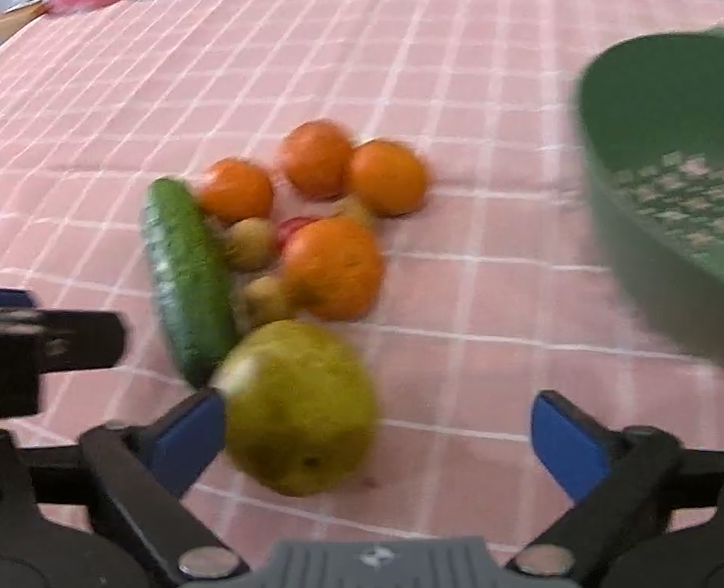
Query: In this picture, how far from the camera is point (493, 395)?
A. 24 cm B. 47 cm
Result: A. 24 cm
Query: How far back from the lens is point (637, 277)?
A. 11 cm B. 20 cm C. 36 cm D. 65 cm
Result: B. 20 cm
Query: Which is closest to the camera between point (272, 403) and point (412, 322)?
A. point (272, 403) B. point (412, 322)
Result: A. point (272, 403)
